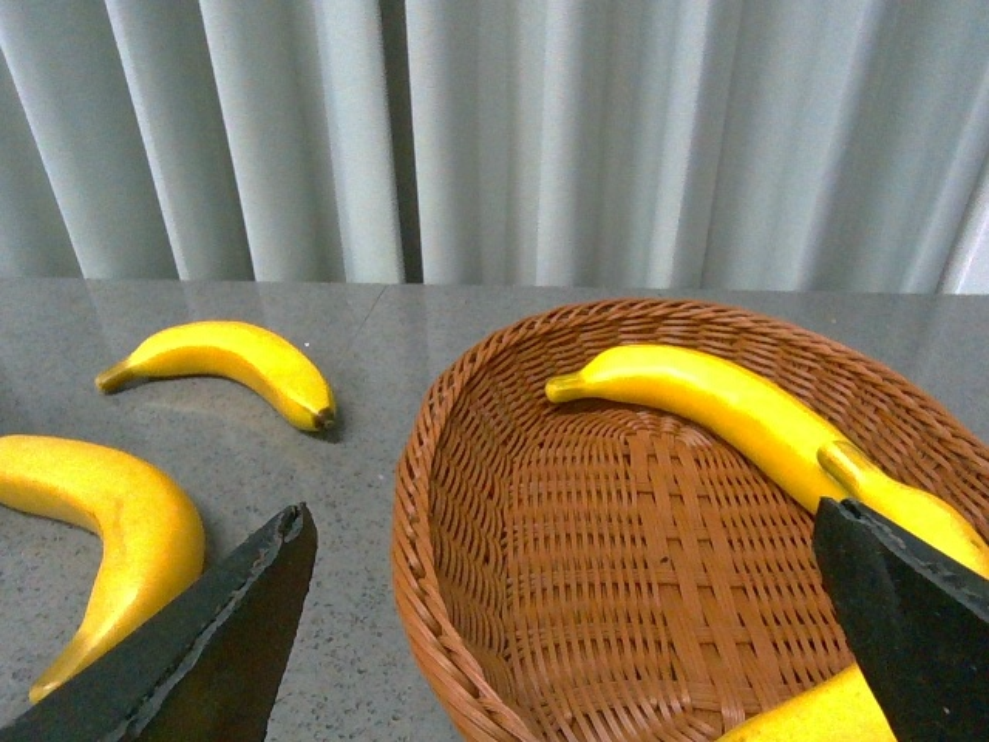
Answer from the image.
After a 80 centimetres push forward along its pointing axis, is the end effector still shy of the banana at column 227, row 348? Reply YES or NO.

NO.

Is the target, the banana at column 227, row 348, left or right of where the fingers are?

Left.

What lateral offset separates the wicker basket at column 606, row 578 from the gripper's fingertips?

4.2 centimetres right.

Does the hand have to go higher or lower in its camera image to point at the wicker basket?

Down.

